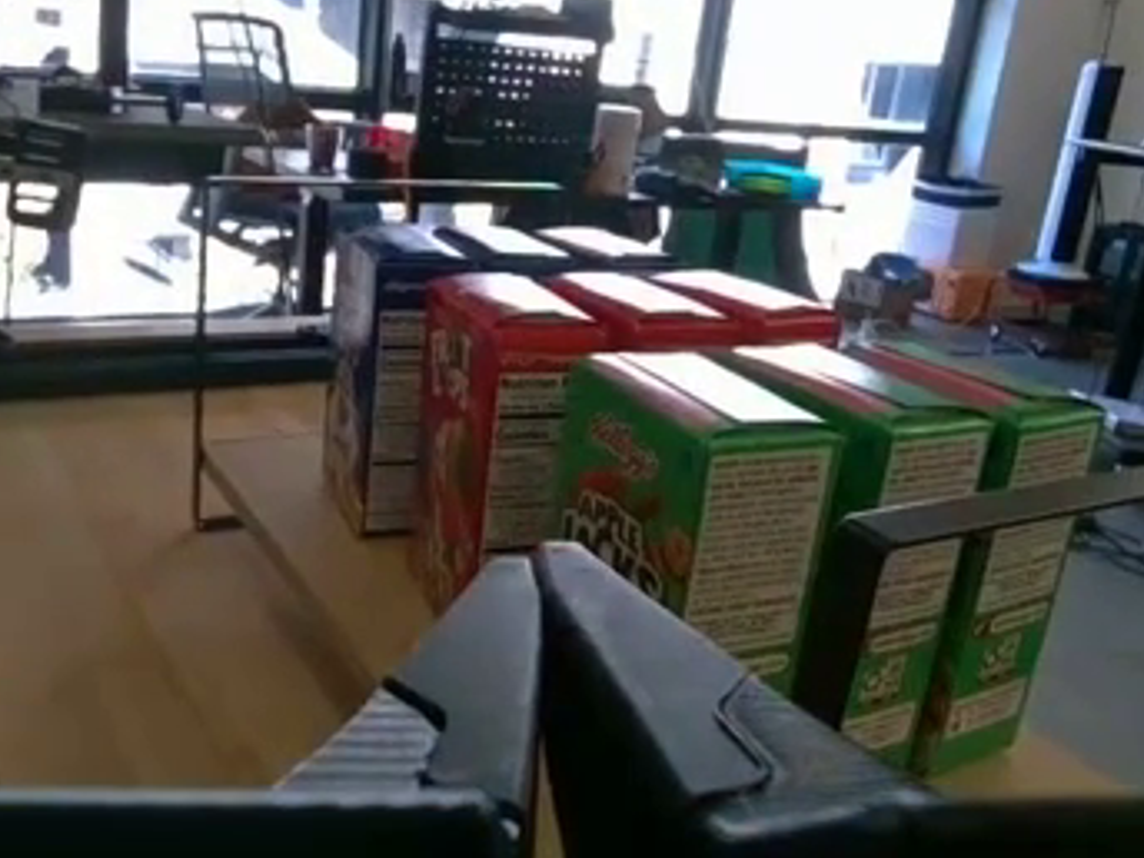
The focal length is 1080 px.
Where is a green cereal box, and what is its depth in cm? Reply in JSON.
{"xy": [696, 460], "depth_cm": 26.9}
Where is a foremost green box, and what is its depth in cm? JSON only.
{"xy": [1042, 443], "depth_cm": 30.5}
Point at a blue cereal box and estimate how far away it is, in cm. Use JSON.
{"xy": [394, 254], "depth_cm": 43.4}
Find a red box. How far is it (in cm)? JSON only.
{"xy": [510, 334], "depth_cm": 34.8}
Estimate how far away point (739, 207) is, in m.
3.239
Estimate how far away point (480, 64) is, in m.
2.450
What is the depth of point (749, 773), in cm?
6.1
